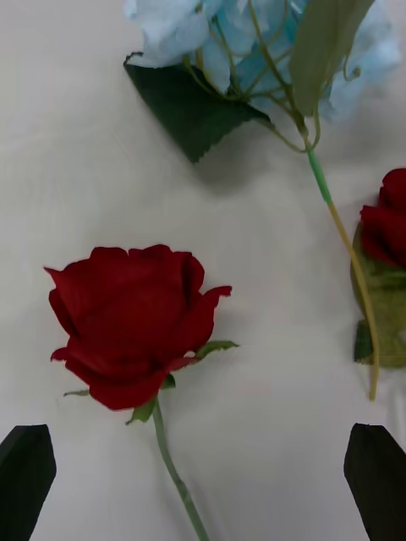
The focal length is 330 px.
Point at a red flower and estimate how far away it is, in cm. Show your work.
Position in the image: (123, 325)
Edge pixels: (69, 369), (178, 252)
Span in pixels = √((178 - 69)² + (369 - 252)²) = 160 px
Real span ≈ 7.2 cm
Depth = focal length · real span / span in pixels = 330 · 7.2 / 160 = 14.8 cm
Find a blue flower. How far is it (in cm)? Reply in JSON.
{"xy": [171, 40], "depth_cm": 13.2}
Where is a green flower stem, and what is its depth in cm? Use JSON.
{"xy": [182, 487], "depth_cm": 20.1}
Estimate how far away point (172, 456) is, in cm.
20.2
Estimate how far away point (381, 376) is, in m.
0.230
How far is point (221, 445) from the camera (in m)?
0.208
